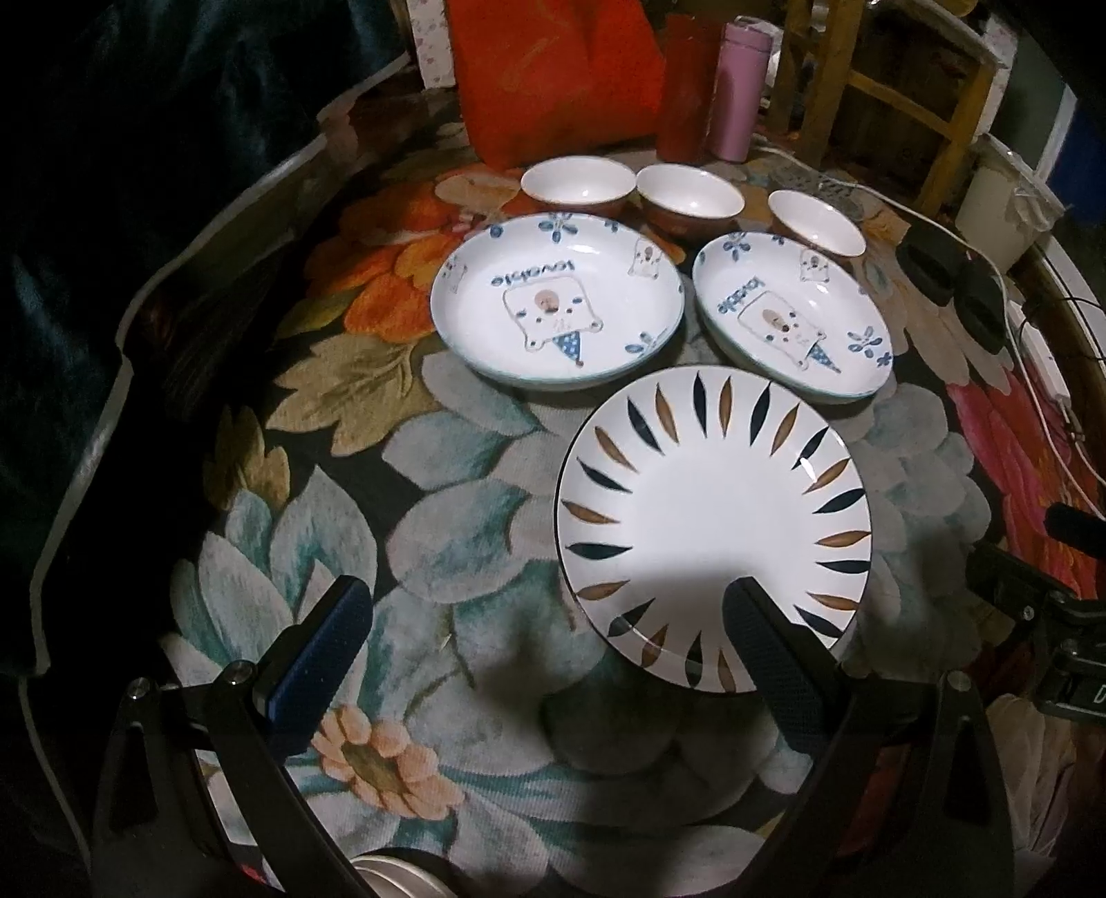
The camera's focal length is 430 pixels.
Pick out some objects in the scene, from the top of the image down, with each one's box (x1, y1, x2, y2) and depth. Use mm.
1. small white bowl: [521, 155, 635, 218]; 369 mm
2. small white bowl: [637, 164, 744, 238]; 369 mm
3. small white bowl: [768, 190, 866, 258]; 349 mm
4. white bear print bowl: [430, 213, 684, 391]; 320 mm
5. white bear print bowl: [693, 232, 894, 403]; 319 mm
6. white patterned plate: [556, 366, 871, 692]; 256 mm

